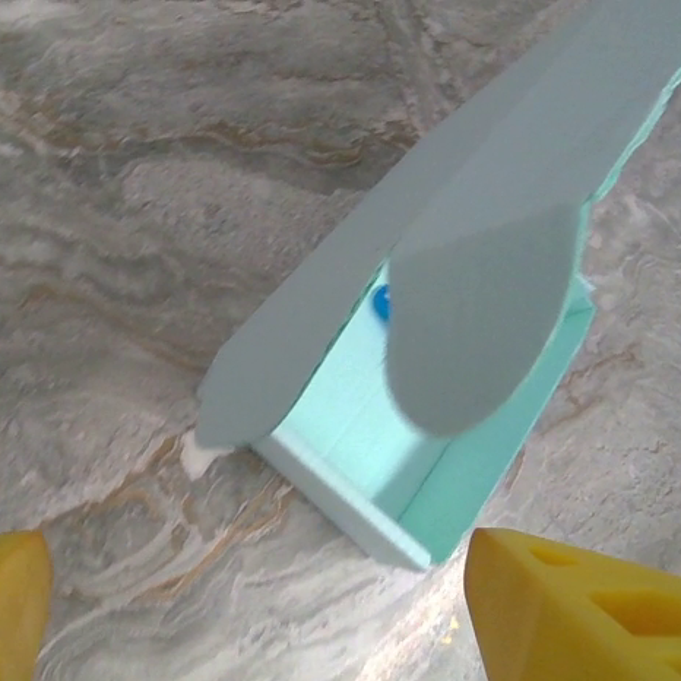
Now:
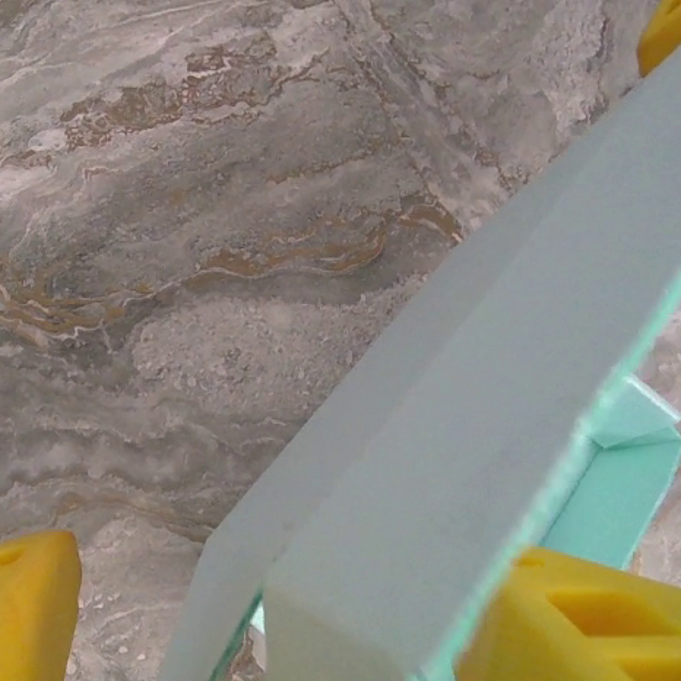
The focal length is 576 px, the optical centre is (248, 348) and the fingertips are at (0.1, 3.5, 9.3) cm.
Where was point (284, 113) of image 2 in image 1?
[299, 23]
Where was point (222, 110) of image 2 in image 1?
[246, 5]
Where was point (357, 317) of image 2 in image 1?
[328, 207]
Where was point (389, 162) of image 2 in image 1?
[382, 90]
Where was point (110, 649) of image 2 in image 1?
[53, 423]
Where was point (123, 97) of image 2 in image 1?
out of view
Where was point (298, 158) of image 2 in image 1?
[304, 64]
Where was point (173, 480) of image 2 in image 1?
[138, 296]
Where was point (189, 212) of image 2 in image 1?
[198, 81]
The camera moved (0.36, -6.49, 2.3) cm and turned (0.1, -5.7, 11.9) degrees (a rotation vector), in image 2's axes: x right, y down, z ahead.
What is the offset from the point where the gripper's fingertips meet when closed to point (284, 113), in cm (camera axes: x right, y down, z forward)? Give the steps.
Match in image 1: (299, 23)
Lens distortion: small
Corrected for the turn = (299, 23) rotated by (-0.1, 5.7, -11.9) degrees = (288, 12)
Shift in y = 12 - 113 = -101 px
Pixels from centre = 12 - 348 = -336 px
Depth = (focal length × move down - pixels from centre × move ahead) / shift = (576 × (-6.49) - (-336) × 2.3) / (-101) = (-3738.24 - (-772.8)) / (-101) = -2965.44 / (-101) = 29.4 cm
Right of the camera = (x - centre x) × depth / focal length = (284 - 248) × 29.4 / 576 = 1.8 cm
Down from the camera = (y - centre y) × depth / focal length = (113 - 348) × 29.4 / 576 = -12.0 cm
Offset = (right, down, depth) - fingertips = (1.8, -12.0, 29.4) - (0.1, 3.5, 9.3) = (1.7, -15.5, 20.1) cm
Between the fingers? no
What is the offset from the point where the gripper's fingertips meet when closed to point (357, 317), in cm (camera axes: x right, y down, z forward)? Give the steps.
Match in image 1: (328, 207)
Lens distortion: small
Corrected for the turn = (328, 207) rotated by (-0.1, 5.7, -11.9) degrees = (355, 186)
Shift in y = 186 - 317 = -131 px
Pixels from centre = 186 - 348 = -162 px
Depth = (focal length × move down - pixels from centre × move ahead) / shift = (576 × (-6.49) - (-162) × 2.3) / (-131) = (-3738.24 - (-372.6)) / (-131) = -3365.64 / (-131) = 25.7 cm
Right of the camera = (x - centre x) × depth / focal length = (357 - 248) × 25.7 / 576 = 4.9 cm
Down from the camera = (y - centre y) × depth / focal length = (317 - 348) × 25.7 / 576 = -1.4 cm
Offset = (right, down, depth) - fingertips = (4.9, -1.4, 25.7) - (0.1, 3.5, 9.3) = (4.8, -4.9, 16.4) cm
Between the fingers? no
